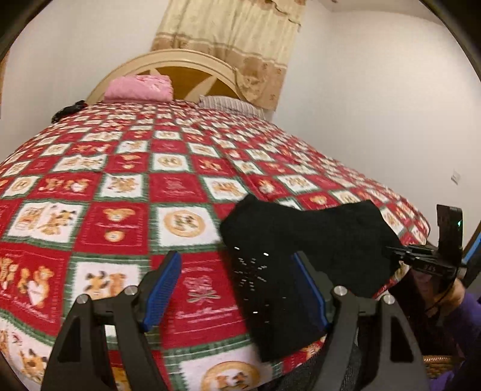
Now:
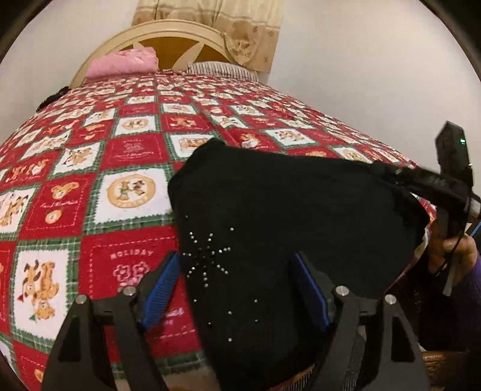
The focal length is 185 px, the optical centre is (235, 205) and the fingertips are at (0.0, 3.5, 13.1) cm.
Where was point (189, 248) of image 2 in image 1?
[239, 267]
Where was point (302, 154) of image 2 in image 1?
[308, 199]
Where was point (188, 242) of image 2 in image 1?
[238, 264]
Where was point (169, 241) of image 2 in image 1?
[223, 262]
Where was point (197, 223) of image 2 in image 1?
[244, 252]
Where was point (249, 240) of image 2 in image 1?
[281, 263]
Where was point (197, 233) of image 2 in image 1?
[244, 259]
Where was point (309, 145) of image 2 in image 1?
[313, 190]
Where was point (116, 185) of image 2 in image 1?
[171, 217]
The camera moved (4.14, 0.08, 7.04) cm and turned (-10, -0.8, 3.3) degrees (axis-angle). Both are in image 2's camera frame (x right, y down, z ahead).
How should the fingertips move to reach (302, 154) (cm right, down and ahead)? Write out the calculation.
Same point in image 1: (308, 199)
Lens distortion: small
Corrected for the turn = (308, 199) rotated by (10, 0.8, -3.3) degrees = (311, 162)
Shift in x = 311 - 302 = 9 px, too small to triangulate
Depth by eye ~ 25.8 cm
Right of the camera ~ 10.2 cm
Down from the camera ~ -7.7 cm
Offset = (right, down, depth) - fingertips = (10.2, -7.7, 25.8) - (0.0, 3.5, 13.1) = (10.2, -11.2, 12.7) cm
Between the fingers? no
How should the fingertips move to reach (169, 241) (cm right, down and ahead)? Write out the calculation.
Same point in image 1: (223, 262)
Lens distortion: too large to triangulate
Depth by eye ~ 13.1 cm
Right of the camera ~ -4.9 cm
Down from the camera ~ 2.7 cm
Offset = (right, down, depth) - fingertips = (-4.9, 2.7, 13.1) - (0.0, 3.5, 13.1) = (-4.9, -0.8, 0.0) cm
Between the fingers? maybe
